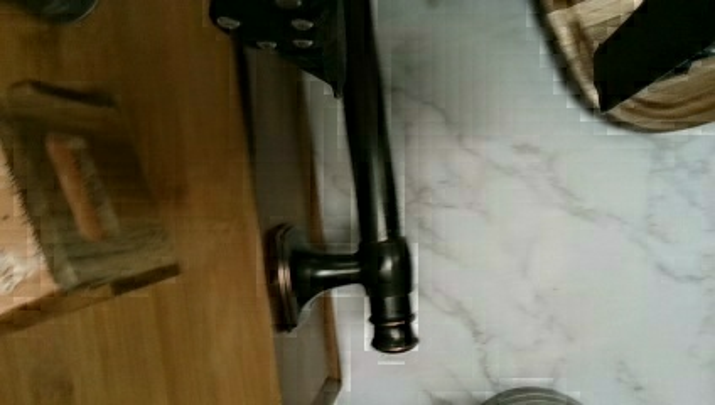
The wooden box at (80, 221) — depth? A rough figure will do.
About 17 cm.
